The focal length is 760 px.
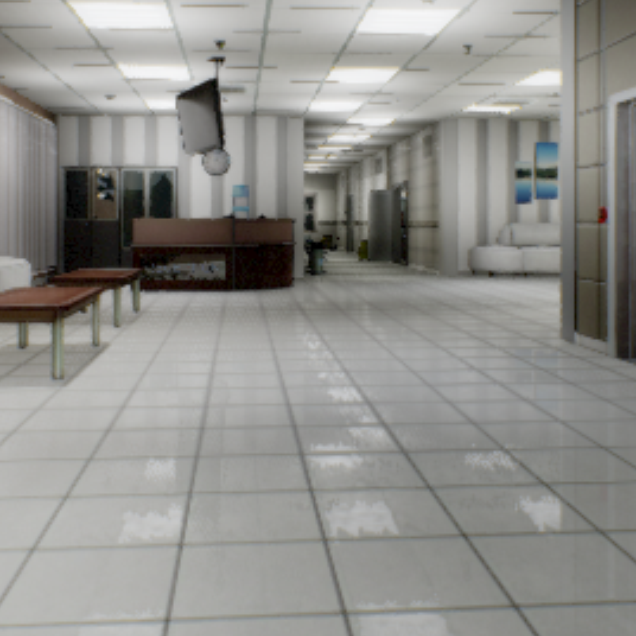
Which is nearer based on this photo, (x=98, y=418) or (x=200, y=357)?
(x=98, y=418)

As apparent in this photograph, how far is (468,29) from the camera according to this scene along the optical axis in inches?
325

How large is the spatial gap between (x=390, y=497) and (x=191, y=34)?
675 centimetres

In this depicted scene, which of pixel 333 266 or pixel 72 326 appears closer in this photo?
pixel 72 326

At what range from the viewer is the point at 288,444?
3.92m

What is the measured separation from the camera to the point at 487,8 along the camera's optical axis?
291 inches

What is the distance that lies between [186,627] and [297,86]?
1056cm

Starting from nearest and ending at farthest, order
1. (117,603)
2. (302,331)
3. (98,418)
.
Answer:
(117,603) < (98,418) < (302,331)

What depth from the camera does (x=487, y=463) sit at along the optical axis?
3654mm

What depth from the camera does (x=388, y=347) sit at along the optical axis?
6901mm

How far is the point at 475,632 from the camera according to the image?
86.9 inches

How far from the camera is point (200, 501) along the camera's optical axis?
3142 mm

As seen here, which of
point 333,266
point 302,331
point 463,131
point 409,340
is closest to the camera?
point 409,340

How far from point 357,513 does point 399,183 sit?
17.6 metres

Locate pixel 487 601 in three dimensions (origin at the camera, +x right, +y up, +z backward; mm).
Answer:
(494, -812, -2378)

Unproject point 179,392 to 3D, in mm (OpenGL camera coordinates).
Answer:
(-921, -456, -5066)

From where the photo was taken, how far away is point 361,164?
85.9ft

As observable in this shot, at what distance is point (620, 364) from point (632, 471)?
2.79 metres

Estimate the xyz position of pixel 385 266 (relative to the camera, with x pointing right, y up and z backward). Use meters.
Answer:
(1.69, 1.41, -19.32)

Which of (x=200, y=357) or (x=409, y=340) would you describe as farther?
(x=409, y=340)

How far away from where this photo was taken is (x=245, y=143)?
15233 mm

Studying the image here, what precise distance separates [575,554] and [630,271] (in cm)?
417

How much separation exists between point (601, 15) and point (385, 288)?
716 cm
